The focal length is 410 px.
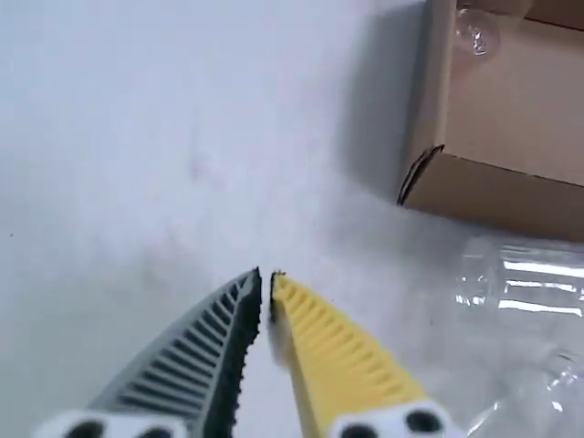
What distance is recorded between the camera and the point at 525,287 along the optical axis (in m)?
0.193

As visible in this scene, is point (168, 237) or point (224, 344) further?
point (168, 237)

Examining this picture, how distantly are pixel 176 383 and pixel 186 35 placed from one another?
226 mm

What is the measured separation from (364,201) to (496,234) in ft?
0.217

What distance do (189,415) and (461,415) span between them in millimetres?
134

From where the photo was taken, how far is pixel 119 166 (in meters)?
0.213

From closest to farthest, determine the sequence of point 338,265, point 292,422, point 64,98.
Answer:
point 292,422 → point 338,265 → point 64,98

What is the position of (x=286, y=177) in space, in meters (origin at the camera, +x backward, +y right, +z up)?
(-0.214, -0.003, 0.022)

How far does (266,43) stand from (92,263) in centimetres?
16.1

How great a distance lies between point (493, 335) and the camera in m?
0.183

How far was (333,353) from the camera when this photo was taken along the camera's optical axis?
3.83 inches

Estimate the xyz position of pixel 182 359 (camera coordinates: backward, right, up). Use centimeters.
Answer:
(-9.2, -2.5, -3.1)

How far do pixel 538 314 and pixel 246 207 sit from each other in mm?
145

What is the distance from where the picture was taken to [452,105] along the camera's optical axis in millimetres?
232

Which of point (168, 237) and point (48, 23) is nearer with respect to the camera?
point (168, 237)

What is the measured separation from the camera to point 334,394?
8.5cm

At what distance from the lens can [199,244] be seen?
0.197 metres

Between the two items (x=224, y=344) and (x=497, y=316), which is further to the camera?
(x=497, y=316)

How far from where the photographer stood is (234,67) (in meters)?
0.243

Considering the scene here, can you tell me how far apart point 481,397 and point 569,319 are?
0.188 feet

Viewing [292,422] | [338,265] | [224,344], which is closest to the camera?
[224,344]

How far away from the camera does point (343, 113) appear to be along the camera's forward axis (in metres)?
0.232

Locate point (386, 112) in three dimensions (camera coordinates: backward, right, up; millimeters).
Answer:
(-234, 53, 61)
